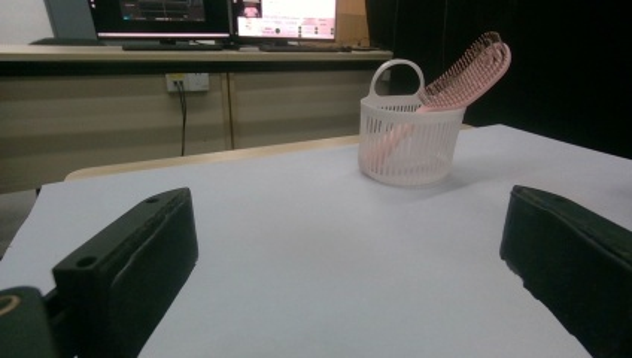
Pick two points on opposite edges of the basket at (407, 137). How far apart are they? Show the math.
Real size ≈ 11.8 cm
Edge pixels: (361, 113), (456, 136)
Apparent size = √((456 - 361)² + (136 - 113)²) = 98 px
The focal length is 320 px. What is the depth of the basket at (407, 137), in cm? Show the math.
Depth = focal length × real size / apparent size = 320 × 11.8 / 98 = 38.5 cm
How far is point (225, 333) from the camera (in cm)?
20.6
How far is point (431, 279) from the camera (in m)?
0.254
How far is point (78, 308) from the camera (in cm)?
5.6
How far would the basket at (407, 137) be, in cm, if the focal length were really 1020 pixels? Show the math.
Depth = focal length × real size / apparent size = 1020 × 11.8 / 98 = 122.8 cm
